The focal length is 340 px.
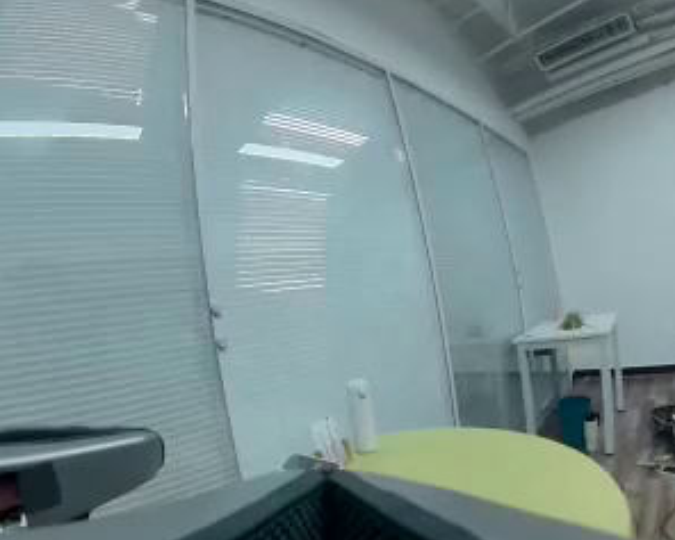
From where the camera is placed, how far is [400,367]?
1373 millimetres

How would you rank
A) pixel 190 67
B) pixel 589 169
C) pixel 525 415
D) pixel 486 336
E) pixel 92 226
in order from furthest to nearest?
pixel 589 169, pixel 525 415, pixel 486 336, pixel 190 67, pixel 92 226

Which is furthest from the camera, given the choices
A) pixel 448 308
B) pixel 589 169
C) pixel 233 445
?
pixel 589 169

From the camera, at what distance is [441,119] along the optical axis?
6.771 feet

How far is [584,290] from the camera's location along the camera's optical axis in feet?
9.537

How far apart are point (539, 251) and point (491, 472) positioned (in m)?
2.698

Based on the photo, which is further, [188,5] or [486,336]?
[486,336]

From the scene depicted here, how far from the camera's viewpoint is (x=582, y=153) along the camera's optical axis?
2889 millimetres

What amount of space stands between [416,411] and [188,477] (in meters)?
0.960

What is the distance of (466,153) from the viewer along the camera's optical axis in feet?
7.188

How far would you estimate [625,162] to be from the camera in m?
2.600

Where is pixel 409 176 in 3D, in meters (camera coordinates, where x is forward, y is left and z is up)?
(1.688, -0.359, 0.471)

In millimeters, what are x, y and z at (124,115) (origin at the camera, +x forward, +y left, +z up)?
(873, 618, 465)

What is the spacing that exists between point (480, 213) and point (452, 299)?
2.447 feet

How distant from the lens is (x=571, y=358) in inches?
119.64

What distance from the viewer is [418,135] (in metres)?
1.834

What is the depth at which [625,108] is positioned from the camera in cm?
255.2

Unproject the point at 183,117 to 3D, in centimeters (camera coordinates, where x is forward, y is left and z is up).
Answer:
(99.3, 48.1, 49.0)

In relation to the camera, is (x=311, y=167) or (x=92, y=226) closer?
(x=92, y=226)

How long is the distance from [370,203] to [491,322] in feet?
3.592

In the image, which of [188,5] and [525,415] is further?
[525,415]

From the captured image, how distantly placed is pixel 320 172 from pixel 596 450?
2.201 metres

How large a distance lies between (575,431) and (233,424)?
6.756 feet
